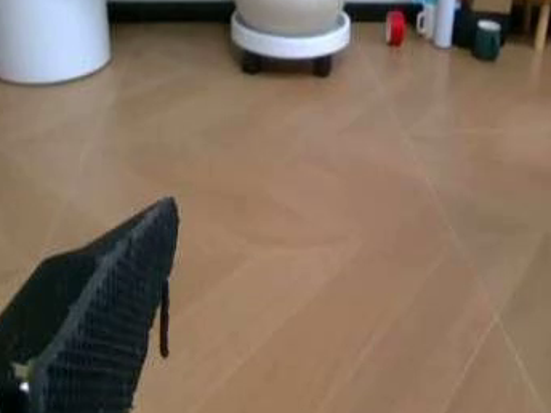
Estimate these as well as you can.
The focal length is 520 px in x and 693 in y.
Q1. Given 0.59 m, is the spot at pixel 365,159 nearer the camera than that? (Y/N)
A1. N

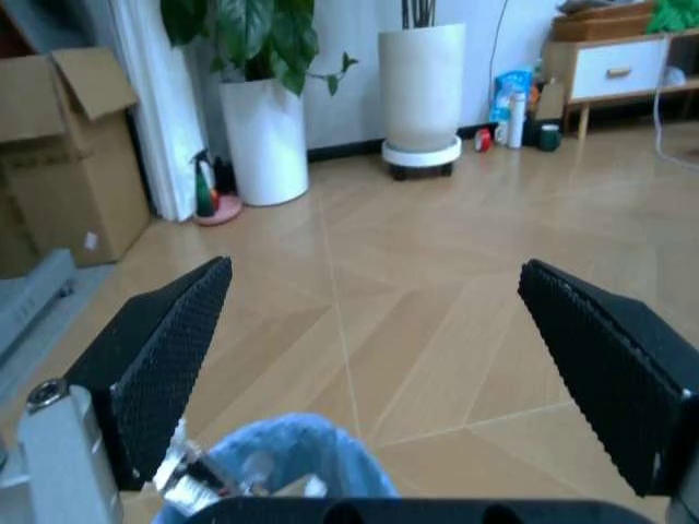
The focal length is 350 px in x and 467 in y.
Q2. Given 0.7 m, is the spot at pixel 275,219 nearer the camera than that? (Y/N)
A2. N

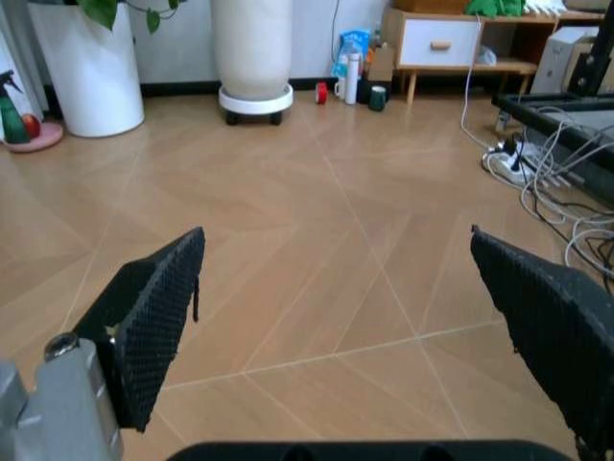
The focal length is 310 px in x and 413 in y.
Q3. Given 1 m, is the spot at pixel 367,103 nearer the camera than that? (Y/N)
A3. N

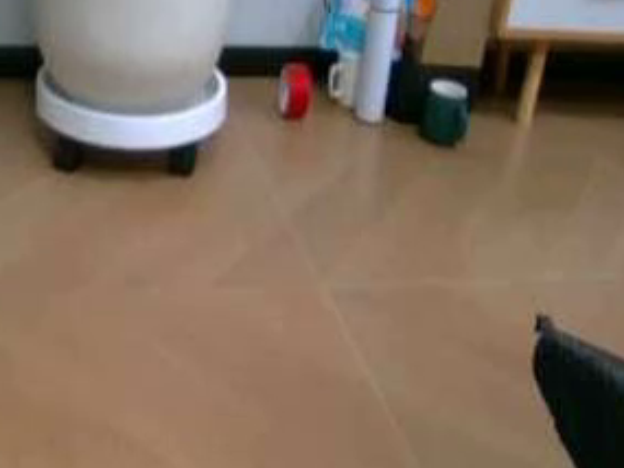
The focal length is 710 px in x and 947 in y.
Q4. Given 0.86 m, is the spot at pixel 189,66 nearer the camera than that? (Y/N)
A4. N

